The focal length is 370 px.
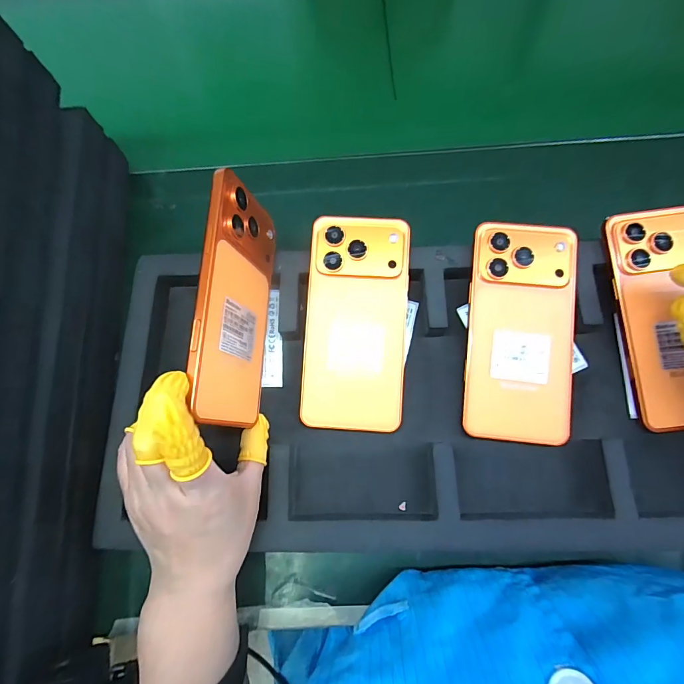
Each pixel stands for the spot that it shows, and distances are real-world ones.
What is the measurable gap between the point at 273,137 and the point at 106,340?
447 mm

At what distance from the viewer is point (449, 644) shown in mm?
189

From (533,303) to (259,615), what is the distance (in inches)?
11.91

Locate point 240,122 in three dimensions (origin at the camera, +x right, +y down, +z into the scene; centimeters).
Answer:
(-15.3, -33.2, 56.5)

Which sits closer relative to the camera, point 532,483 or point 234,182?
point 234,182

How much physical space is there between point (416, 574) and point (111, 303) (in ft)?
1.037

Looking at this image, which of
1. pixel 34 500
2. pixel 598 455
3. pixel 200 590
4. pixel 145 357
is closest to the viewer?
pixel 200 590

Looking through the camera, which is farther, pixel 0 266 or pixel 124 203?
pixel 124 203

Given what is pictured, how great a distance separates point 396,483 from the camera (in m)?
0.277

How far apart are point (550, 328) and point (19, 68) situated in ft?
1.394

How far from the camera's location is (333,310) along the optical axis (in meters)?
0.289

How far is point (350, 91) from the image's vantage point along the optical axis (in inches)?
25.31

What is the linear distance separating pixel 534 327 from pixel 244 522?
0.242 meters

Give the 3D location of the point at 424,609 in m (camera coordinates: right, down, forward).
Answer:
(0.046, 0.150, 0.209)

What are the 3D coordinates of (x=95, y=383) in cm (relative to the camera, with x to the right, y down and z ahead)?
(-19.1, 3.2, 28.9)

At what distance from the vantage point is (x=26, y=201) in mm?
249

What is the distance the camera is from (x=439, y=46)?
0.743 metres

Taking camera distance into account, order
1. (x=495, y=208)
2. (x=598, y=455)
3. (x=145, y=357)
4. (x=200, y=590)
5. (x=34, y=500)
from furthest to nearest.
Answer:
1. (x=495, y=208)
2. (x=145, y=357)
3. (x=598, y=455)
4. (x=34, y=500)
5. (x=200, y=590)

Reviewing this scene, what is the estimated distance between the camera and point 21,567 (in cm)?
22.2

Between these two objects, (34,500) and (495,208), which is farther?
(495,208)

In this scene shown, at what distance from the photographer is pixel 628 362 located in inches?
11.00

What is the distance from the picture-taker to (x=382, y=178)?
0.356m

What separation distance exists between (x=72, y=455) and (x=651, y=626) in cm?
34.9
